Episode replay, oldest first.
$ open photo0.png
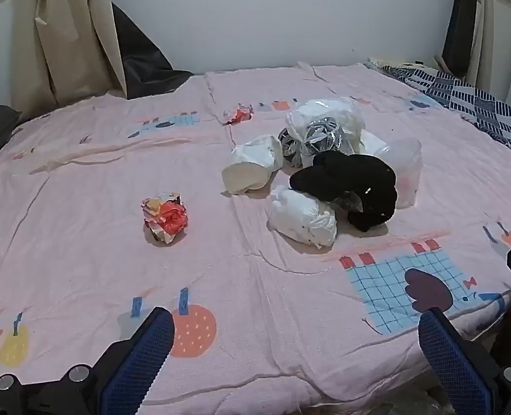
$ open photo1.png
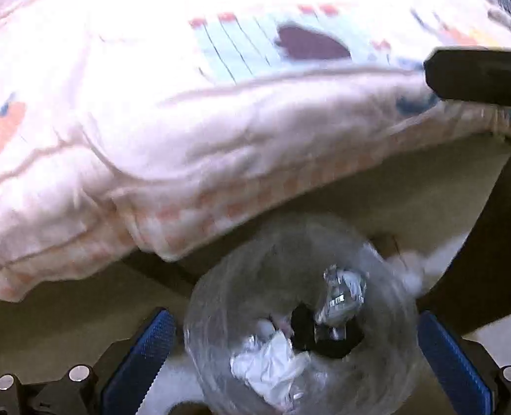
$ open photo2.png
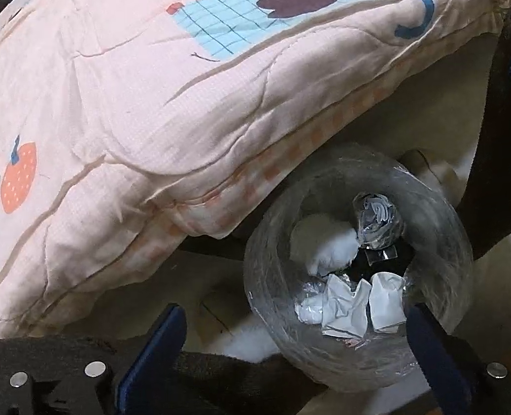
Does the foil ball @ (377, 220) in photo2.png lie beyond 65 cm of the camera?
no
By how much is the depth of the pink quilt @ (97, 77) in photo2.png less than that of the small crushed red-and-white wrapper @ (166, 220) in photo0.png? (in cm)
12.5 cm
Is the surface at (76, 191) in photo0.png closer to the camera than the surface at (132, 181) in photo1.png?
no
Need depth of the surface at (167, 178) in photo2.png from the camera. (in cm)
13.5 cm
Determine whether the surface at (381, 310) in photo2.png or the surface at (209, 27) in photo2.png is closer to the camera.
the surface at (209, 27) in photo2.png
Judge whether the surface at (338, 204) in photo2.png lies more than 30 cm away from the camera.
yes
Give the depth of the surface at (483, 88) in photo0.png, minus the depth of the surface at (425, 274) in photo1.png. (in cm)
47.8 cm
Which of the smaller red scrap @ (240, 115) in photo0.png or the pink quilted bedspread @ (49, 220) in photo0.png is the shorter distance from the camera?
the pink quilted bedspread
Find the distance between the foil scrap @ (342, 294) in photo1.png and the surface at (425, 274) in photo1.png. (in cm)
20.8 cm
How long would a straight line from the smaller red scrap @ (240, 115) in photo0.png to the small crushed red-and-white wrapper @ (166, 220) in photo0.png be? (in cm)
26.6 cm
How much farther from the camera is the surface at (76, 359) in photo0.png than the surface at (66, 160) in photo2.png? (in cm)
5.2 cm
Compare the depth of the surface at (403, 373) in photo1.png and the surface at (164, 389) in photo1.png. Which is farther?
the surface at (164, 389) in photo1.png
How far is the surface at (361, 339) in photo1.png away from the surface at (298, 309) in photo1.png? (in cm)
10.0 cm
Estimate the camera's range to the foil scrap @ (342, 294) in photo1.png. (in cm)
36.7 cm
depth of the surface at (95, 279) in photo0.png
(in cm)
26.1 cm
